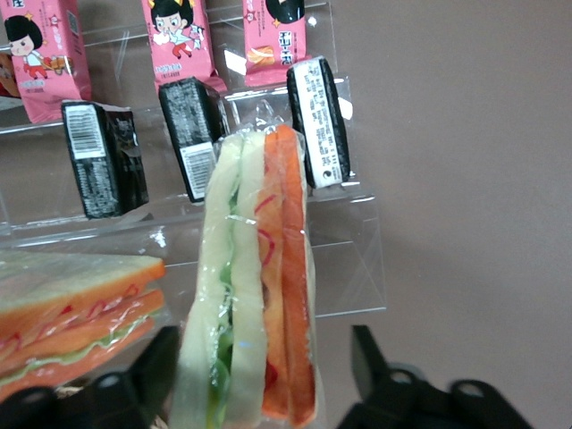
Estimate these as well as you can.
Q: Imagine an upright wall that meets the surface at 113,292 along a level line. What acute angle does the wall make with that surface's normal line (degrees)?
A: 66
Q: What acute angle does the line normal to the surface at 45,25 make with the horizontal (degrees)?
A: 89
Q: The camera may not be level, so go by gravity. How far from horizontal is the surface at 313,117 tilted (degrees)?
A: 2
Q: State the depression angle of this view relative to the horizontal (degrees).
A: 80
